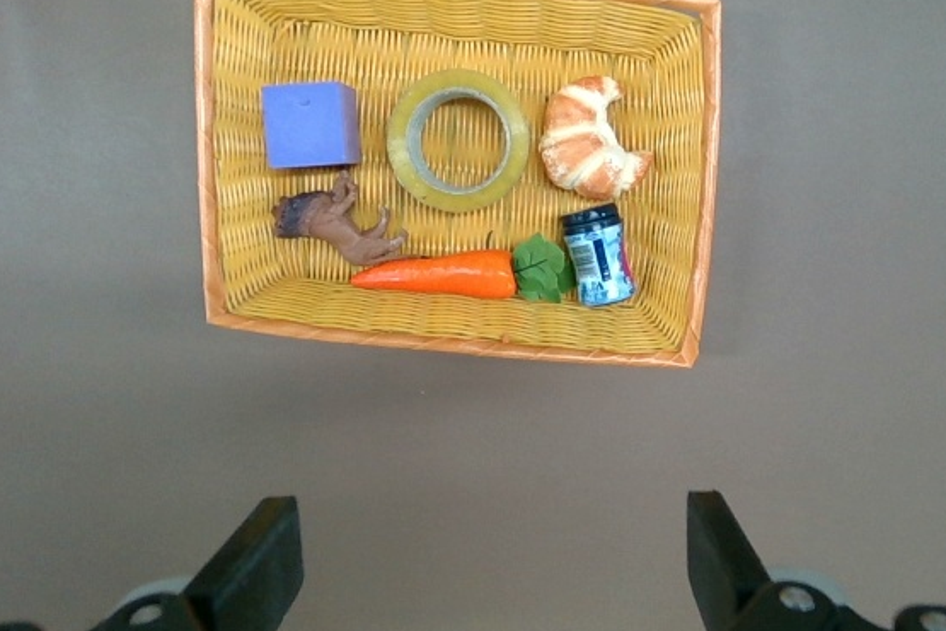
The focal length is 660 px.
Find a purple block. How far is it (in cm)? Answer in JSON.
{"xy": [309, 116], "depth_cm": 49.8}
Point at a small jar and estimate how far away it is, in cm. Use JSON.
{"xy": [594, 231], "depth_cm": 52.7}
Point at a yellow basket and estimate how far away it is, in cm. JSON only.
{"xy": [374, 29], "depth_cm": 54.3}
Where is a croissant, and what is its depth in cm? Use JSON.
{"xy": [587, 159], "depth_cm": 51.8}
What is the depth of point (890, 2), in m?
0.544
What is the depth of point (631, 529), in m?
0.599
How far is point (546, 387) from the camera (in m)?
0.585
